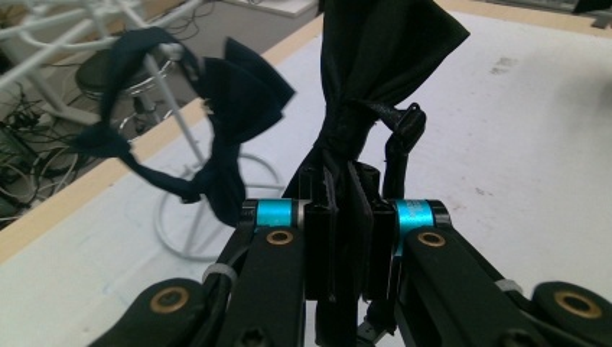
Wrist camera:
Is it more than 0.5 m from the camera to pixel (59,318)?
no
